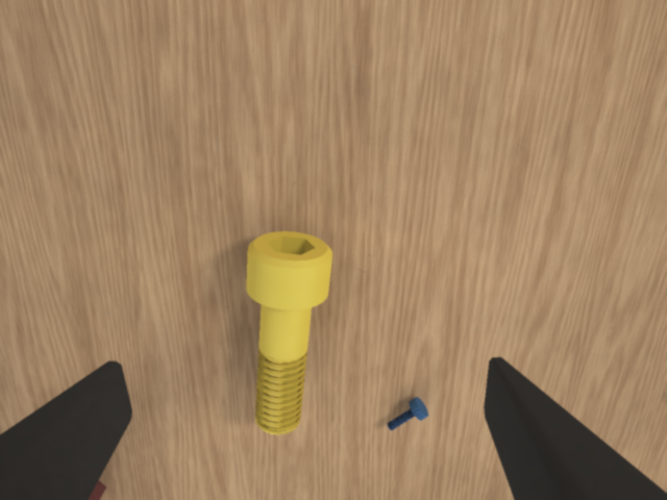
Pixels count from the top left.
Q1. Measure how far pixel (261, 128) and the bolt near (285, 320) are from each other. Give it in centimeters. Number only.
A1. 7.1

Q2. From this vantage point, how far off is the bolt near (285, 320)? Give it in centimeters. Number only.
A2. 18.0

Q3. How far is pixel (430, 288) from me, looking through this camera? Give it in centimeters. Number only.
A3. 20.0

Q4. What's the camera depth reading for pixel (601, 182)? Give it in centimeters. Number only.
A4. 18.0

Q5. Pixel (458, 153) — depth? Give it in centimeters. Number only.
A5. 17.9

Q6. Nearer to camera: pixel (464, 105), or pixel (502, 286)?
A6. pixel (464, 105)

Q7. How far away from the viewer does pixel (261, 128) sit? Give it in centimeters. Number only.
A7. 17.9

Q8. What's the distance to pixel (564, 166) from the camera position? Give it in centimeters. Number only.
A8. 17.8

